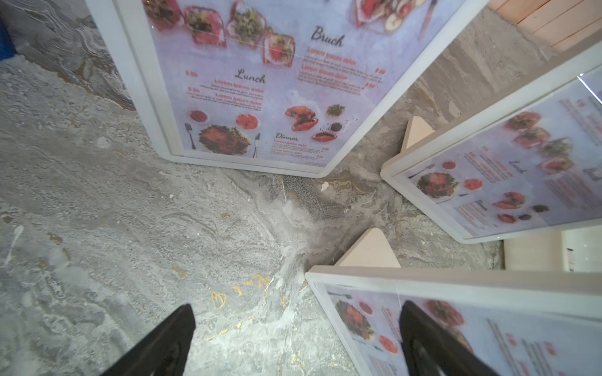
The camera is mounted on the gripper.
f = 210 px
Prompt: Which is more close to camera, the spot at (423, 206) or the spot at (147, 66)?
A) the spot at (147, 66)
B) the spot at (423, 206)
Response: A)

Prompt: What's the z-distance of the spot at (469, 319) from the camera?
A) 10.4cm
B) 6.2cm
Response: A)

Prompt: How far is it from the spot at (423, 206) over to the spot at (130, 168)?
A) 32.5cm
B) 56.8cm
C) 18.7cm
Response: A)

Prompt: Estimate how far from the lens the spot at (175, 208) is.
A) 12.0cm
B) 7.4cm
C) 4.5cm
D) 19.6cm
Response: D)

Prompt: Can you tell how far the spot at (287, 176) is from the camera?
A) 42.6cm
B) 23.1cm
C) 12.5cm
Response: B)

